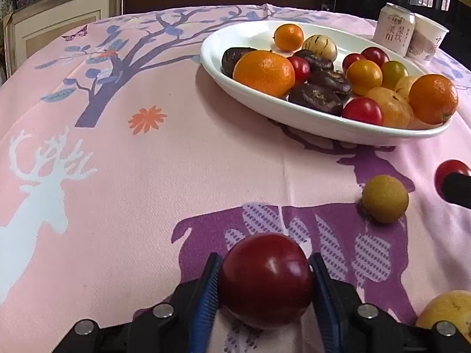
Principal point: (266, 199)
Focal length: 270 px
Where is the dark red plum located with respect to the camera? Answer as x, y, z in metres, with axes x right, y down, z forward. [0.001, 0.032, 0.095]
